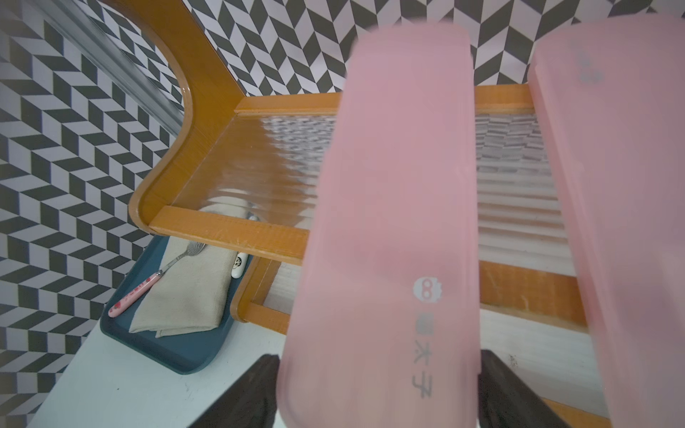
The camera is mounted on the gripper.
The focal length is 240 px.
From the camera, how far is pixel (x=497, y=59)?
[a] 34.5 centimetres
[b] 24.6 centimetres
b
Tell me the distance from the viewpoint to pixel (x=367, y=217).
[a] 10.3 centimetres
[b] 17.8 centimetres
a
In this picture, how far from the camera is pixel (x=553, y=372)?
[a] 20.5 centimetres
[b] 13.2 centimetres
a
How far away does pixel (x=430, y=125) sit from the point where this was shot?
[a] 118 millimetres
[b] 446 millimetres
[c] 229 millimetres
a
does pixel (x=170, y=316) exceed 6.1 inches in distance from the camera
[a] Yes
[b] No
a
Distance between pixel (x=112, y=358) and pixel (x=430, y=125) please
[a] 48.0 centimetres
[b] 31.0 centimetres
a
